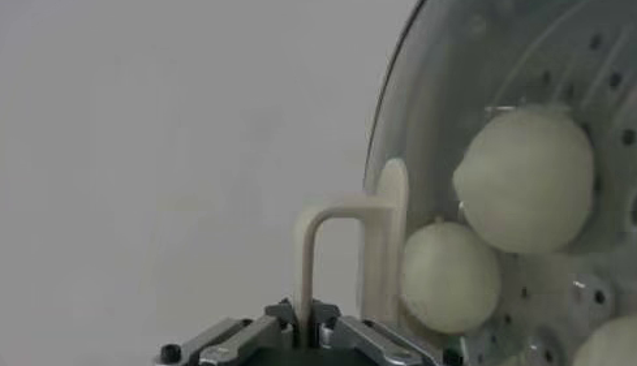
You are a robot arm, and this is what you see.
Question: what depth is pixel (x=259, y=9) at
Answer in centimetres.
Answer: Estimated at 48.6cm.

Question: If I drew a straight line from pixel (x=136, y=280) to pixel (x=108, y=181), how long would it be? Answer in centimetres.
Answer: Around 12.4cm, point to point.

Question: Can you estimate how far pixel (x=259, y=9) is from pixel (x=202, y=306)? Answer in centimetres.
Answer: approx 35.5cm

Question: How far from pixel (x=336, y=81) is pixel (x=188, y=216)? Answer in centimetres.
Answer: About 23.6cm apart.

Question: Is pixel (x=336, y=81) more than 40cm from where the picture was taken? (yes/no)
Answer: yes

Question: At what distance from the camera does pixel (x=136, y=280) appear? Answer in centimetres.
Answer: Approximately 50.0cm.

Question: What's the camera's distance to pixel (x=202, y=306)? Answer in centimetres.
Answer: It's 51.4cm away.

